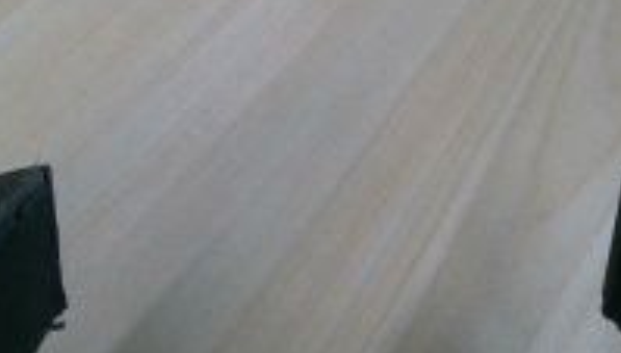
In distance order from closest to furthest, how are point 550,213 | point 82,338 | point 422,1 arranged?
point 82,338, point 550,213, point 422,1

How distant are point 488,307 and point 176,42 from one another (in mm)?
86

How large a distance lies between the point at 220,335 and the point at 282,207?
0.092ft

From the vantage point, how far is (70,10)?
15.1 cm

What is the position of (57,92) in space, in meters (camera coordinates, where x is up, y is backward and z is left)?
(0.018, -0.141, 0.054)

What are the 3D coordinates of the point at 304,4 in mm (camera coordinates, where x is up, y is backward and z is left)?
(41, -159, 2)

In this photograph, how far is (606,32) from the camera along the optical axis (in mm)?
165

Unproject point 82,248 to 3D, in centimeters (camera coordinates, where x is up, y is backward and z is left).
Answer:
(-1.4, -12.6, 4.3)

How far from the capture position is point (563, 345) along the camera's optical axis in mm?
128

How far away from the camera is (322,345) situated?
0.123m

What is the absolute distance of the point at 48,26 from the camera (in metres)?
0.149

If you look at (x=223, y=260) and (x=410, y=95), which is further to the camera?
(x=410, y=95)

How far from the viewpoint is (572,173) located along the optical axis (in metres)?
0.146

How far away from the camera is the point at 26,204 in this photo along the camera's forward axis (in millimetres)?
82

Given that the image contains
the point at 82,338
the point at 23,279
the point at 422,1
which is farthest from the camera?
the point at 422,1

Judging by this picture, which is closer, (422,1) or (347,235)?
(347,235)

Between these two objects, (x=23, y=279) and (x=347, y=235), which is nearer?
(x=23, y=279)

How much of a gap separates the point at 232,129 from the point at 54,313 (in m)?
0.062

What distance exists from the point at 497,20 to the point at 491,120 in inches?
1.13

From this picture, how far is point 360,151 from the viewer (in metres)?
0.143

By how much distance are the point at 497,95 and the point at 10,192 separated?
0.108 meters

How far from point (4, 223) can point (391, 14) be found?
10.9 cm

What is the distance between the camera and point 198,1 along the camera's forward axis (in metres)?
0.156
